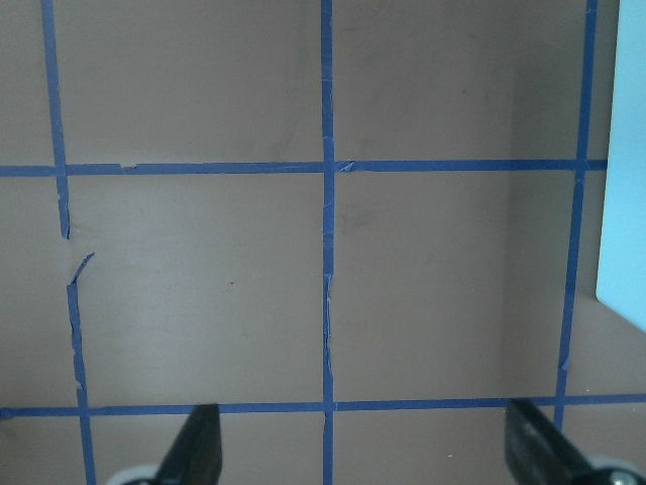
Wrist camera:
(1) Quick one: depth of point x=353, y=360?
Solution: Roughly 47.0 cm.
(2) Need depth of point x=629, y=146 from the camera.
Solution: Looks like 40.6 cm.
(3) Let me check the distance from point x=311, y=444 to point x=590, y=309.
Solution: Roughly 31.4 cm.
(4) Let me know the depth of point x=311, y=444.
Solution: The depth is 48.6 cm.
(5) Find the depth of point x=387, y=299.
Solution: I'd estimate 46.0 cm.
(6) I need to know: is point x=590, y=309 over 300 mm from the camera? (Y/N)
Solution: Y
